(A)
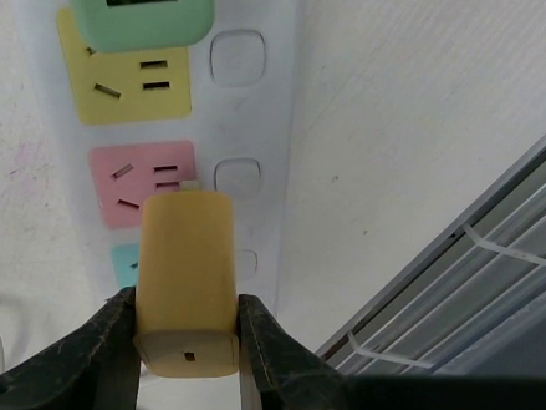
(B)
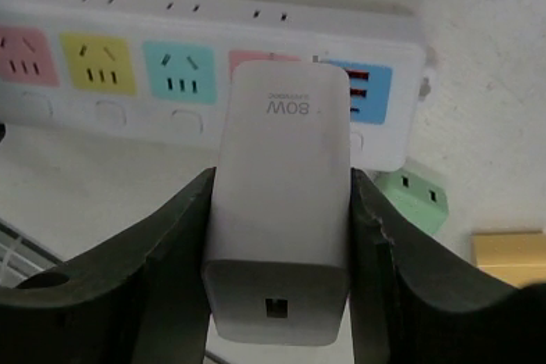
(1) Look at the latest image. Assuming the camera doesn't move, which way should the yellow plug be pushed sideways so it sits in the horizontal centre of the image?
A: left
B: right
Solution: A
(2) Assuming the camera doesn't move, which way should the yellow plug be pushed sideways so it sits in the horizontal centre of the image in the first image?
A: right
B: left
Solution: A
